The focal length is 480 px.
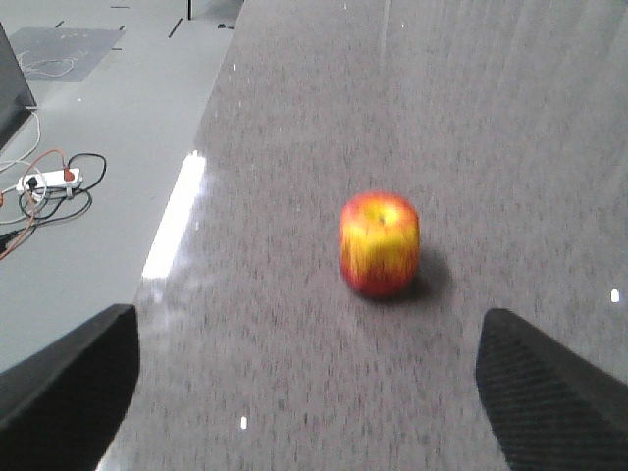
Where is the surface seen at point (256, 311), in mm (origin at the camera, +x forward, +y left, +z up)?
(383, 44, -72)

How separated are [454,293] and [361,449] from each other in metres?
0.149

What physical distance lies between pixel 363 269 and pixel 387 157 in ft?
0.682

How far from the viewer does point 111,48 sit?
8.791ft

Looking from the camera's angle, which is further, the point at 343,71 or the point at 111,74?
the point at 111,74

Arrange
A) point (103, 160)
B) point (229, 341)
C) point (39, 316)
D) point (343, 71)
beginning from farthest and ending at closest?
point (103, 160) → point (39, 316) → point (343, 71) → point (229, 341)

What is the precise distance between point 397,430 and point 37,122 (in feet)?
7.545

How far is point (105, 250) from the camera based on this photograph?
1589mm

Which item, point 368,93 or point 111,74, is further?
point 111,74

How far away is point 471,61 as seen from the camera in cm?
69.1

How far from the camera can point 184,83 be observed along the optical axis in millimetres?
2393

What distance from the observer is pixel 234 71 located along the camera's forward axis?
0.679m

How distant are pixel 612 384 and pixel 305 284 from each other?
1.068 feet

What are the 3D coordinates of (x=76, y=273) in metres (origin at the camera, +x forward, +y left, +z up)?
(1.520, 0.738, -0.166)

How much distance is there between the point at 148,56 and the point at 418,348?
2.635m

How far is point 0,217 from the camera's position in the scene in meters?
1.698

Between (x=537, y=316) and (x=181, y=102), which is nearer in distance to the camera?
(x=537, y=316)

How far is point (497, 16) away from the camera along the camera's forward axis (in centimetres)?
80.2

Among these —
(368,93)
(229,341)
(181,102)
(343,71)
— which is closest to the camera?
(229,341)

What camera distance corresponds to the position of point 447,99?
616mm

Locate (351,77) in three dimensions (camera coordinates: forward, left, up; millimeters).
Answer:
(663, -53, 196)

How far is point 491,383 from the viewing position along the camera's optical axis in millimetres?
110

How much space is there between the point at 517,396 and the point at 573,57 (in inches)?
28.67
